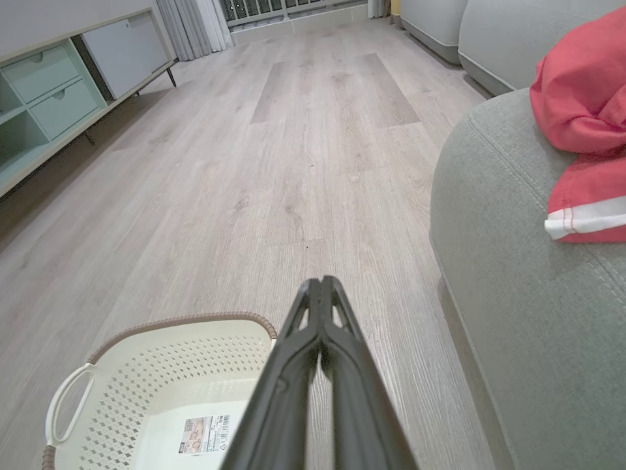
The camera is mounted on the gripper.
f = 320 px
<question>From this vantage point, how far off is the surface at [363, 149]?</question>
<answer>118.7 cm</answer>
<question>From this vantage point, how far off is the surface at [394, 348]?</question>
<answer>57.7 cm</answer>
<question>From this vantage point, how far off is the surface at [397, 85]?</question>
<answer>165.7 cm</answer>
